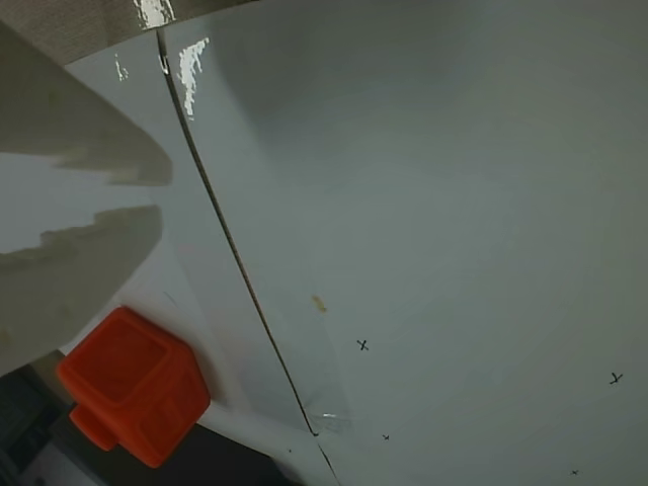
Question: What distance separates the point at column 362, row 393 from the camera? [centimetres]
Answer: 12.1 cm

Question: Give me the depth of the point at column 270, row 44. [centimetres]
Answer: 7.2 cm

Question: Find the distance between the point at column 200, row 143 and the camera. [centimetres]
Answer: 9.5 cm

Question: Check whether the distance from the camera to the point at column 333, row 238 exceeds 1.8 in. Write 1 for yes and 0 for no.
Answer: 1

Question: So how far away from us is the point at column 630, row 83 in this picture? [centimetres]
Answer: 4.6 cm

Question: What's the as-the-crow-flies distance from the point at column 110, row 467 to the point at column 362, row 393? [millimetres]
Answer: 178 mm

